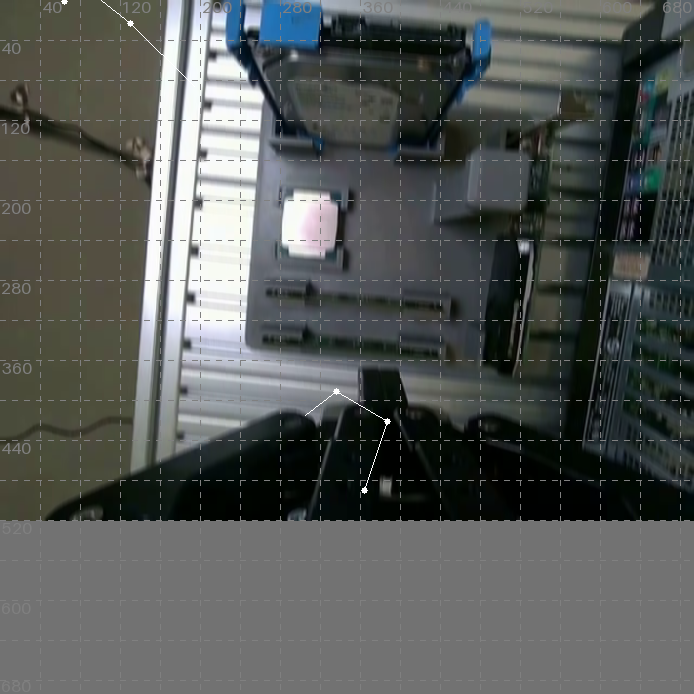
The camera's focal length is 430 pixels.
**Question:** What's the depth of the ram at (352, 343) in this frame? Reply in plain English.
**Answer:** It's 34.7 centimetres away.

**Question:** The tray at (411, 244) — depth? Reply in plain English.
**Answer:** Depth: 34.1 centimetres.

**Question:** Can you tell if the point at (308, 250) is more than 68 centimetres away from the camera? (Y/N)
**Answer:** N.

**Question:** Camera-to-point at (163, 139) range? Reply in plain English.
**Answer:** Looks like 34.8 centimetres.

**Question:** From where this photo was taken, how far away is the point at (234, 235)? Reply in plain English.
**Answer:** 35.3 centimetres or so.

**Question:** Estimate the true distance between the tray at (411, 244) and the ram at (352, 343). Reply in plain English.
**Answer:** Roughly 9.3 centimetres in a straight line.

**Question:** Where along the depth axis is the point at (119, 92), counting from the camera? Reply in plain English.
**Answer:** 117.1 centimetres from the camera.

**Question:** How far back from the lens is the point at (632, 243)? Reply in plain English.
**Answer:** It's roughly 30.6 centimetres from the lens.

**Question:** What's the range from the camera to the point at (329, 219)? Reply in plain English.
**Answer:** It's about 32.8 centimetres away.

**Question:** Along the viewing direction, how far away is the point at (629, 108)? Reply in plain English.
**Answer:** Roughly 32.1 centimetres from the viewpoint.

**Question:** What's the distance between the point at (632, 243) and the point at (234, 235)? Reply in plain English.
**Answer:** It's about 30.4 centimetres.

